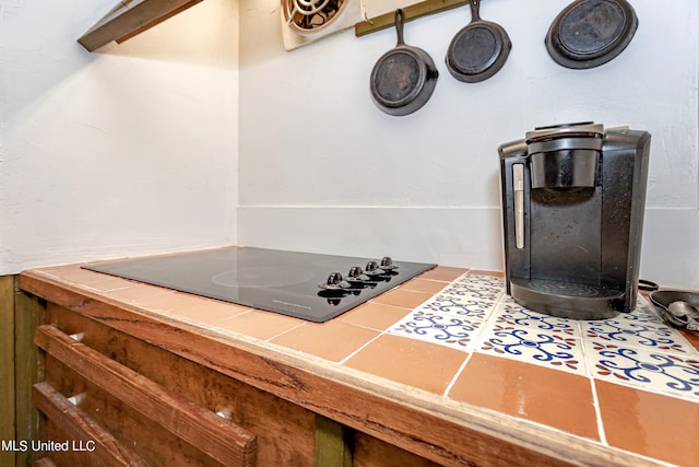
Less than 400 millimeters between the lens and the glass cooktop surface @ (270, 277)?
no
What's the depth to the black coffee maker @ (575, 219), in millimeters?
629 millimeters
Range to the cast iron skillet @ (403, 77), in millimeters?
957 millimeters
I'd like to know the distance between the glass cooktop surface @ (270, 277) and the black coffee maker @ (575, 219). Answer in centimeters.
58.3 centimeters
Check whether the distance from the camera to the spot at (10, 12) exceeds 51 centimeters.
yes
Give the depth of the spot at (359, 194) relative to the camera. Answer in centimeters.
107.1 centimeters
